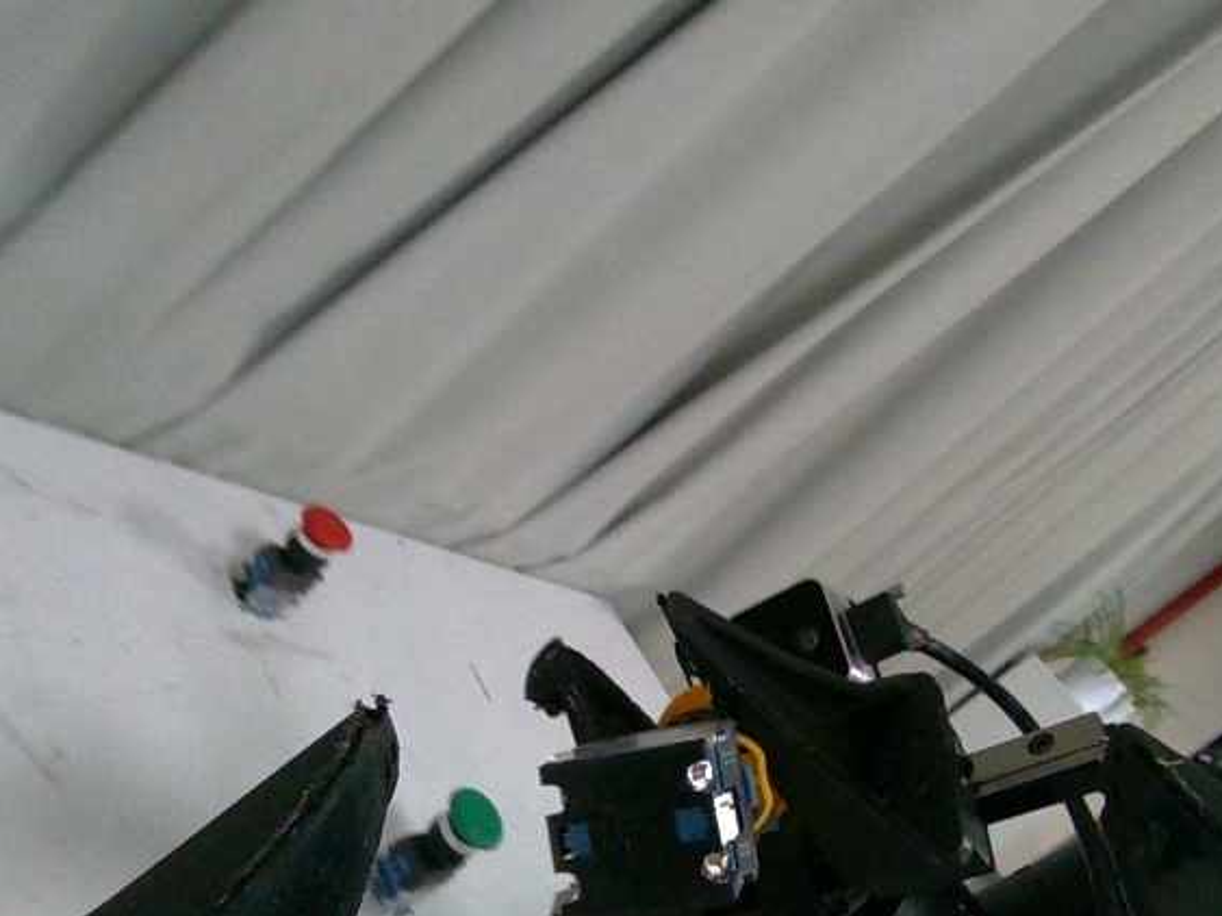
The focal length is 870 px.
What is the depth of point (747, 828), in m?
0.19
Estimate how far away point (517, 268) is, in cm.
57.7
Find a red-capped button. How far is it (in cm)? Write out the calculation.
Pixel: (300, 550)
Opposite edges: (244, 606), (341, 519)
Span in pixels = sqrt((341 - 244)**2 + (606 - 519)**2) = 130 px
Real span ~ 8.2 cm
Distance = focal length * real span / span in pixels = 870 * 8.2 / 130 = 54.9 cm
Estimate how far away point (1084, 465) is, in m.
1.39
